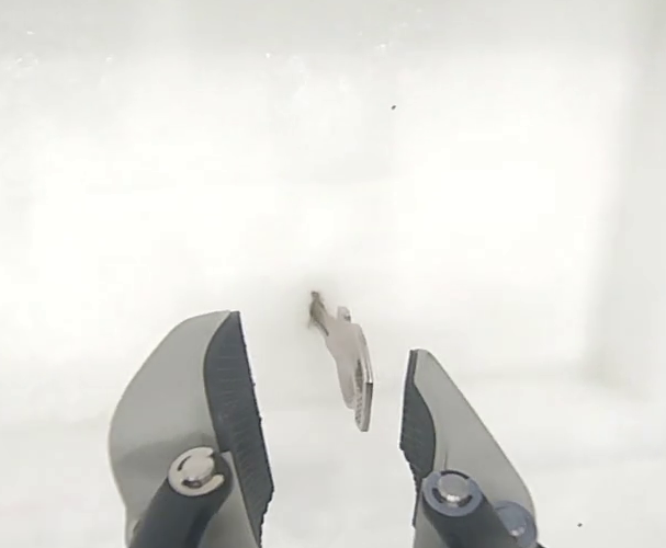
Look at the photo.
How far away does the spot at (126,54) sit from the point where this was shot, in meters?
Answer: 0.144 m
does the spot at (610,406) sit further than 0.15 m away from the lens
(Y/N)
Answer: Y
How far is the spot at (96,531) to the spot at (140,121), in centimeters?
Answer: 14.7 cm
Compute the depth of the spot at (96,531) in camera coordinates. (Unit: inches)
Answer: 7.2 in
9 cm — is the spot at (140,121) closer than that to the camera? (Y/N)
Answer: N
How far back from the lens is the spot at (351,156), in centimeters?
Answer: 15.6 cm
